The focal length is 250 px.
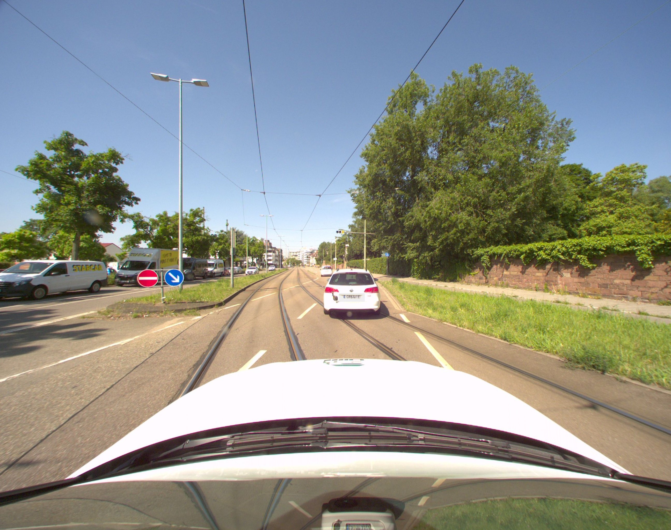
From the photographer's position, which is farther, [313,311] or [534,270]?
[534,270]

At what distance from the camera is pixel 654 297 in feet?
29.1

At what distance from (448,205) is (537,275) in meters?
7.29

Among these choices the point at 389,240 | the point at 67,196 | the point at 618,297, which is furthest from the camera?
the point at 389,240

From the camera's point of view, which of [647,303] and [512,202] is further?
[512,202]

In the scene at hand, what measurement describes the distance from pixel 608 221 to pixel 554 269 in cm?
4242

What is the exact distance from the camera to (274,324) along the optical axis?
268 inches

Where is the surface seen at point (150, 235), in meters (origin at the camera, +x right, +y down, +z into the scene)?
(-20.21, -2.93, 26.79)

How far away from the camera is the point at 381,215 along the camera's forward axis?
24323mm

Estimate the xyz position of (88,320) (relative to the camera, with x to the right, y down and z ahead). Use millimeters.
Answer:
(-7145, 1585, 7120)

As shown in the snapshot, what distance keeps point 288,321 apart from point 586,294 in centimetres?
1273

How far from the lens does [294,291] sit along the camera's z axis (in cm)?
1581

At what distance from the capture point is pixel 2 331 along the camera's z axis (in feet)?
19.4

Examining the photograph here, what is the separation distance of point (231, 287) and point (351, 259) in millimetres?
47099

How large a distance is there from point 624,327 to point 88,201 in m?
25.5

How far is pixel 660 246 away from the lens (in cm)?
831

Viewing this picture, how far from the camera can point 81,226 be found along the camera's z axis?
16887 mm

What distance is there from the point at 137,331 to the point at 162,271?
62.7ft

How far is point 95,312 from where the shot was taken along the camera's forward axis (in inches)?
326

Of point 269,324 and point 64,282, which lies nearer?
point 269,324

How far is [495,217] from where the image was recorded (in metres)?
16.3

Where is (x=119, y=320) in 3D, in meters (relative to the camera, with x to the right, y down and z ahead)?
(-6.26, 1.60, 7.13)

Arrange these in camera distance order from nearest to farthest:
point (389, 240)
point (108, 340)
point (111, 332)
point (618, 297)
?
point (108, 340)
point (111, 332)
point (618, 297)
point (389, 240)
